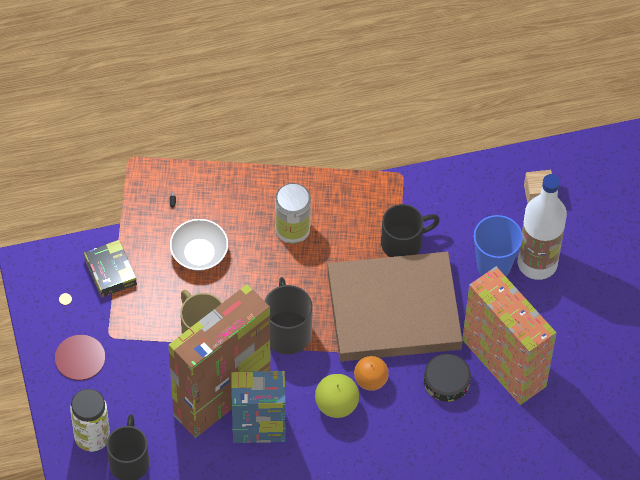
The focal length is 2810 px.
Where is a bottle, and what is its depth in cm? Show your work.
Location: (542, 232)
Edges: (523, 223), (563, 230)
Apparent size = √((563 − 523)² + (230 − 223)²) = 41 px
Real size ≈ 7.5 cm
Depth = focal length × real size ÷ apparent size = 2810 × 7.5 ÷ 41 = 514.0 cm
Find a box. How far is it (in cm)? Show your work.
Location: (394, 306)
Edges: (333, 312), (455, 300)
Apparent size = √((455 − 333)² + (312 − 300)²) = 123 px
Real size ≈ 22.9 cm
Depth = focal length × real size ÷ apparent size = 2810 × 22.9 ÷ 123 = 523.2 cm
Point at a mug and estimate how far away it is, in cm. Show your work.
Location: (289, 318)
Edges: (285, 282), (294, 353)
Apparent size = √((294 − 285)² + (353 − 282)²) = 72 px
Real size ≈ 13.6 cm
Depth = focal length × real size ÷ apparent size = 2810 × 13.6 ÷ 72 = 530.8 cm
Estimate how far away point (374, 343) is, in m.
5.170
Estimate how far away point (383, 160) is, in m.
6.127
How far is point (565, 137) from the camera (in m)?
5.432
